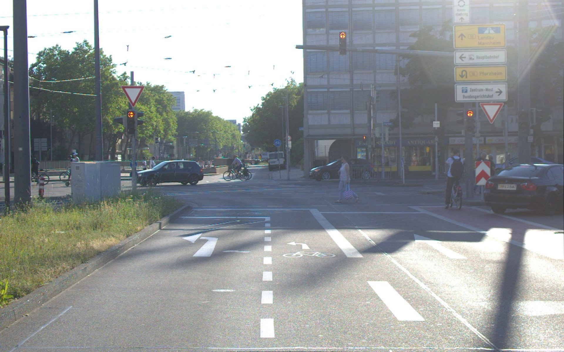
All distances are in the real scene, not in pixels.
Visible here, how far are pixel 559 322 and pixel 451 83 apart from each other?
6394cm

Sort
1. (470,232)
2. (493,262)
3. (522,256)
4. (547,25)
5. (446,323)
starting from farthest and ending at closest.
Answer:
(547,25), (470,232), (522,256), (493,262), (446,323)

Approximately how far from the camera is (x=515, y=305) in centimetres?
1046

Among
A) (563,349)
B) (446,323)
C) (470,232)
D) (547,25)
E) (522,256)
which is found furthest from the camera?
(547,25)

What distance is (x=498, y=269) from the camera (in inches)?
555

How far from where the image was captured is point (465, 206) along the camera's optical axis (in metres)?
30.5

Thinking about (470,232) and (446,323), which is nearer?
(446,323)

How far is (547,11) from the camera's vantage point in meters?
76.7

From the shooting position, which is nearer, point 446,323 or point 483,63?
point 446,323

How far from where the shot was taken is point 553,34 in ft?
233

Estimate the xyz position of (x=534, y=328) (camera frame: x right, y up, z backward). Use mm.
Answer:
(2316, -1414, -9161)

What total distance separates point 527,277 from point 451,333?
470 cm

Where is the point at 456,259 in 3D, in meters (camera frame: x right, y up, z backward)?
(2.65, -1.30, -15.11)

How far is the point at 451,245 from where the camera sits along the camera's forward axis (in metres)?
17.5

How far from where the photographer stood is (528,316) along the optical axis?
9834mm

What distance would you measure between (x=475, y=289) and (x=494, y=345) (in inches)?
148

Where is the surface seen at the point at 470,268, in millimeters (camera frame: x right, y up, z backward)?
(2674, -1348, -14152)

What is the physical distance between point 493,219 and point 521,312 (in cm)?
1515

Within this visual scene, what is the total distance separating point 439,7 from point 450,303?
225 ft

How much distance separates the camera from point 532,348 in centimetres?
807

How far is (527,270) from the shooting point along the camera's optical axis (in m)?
14.0

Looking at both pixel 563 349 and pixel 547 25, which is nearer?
pixel 563 349

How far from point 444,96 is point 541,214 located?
4584cm
